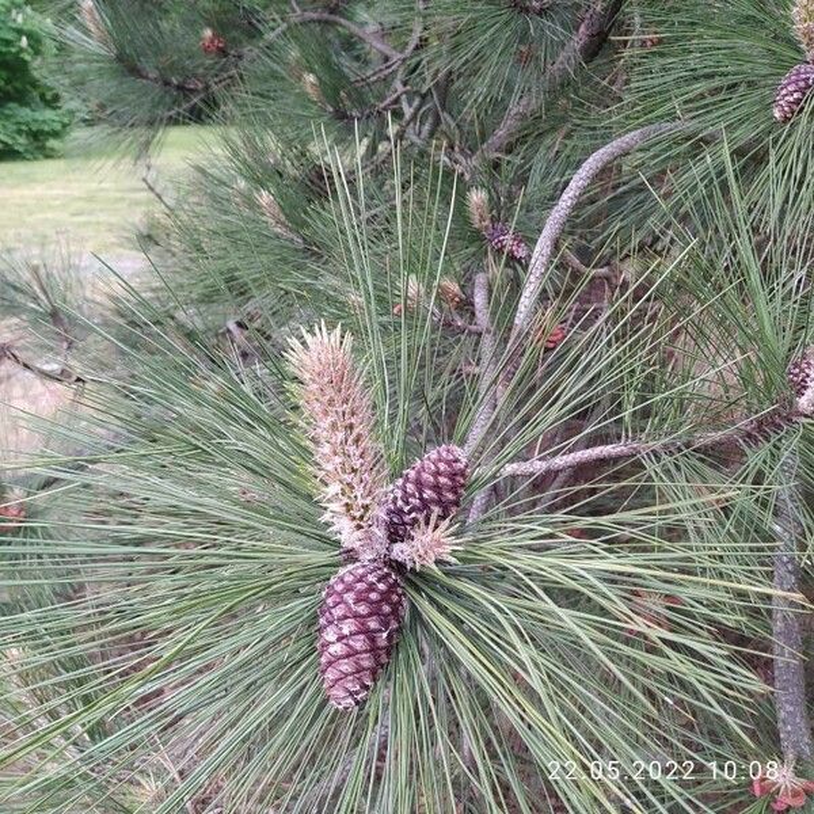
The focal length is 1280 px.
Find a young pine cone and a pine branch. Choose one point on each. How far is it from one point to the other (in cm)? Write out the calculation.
Young pine cone: at (358, 630), depth ≈ 49.0 cm
Pine branch: at (548, 253), depth ≈ 70.4 cm
Difference across the image ≈ 19.5 cm
Depth difference = 70.4 - 49.0 = 21.4 cm
Distance = sqrt(difference across the image^2 + depth difference^2) = sqrt(19.5^2 + 21.4^2) = 29.0 cm
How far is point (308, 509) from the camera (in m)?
0.547
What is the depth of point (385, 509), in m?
0.510
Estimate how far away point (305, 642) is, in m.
0.518
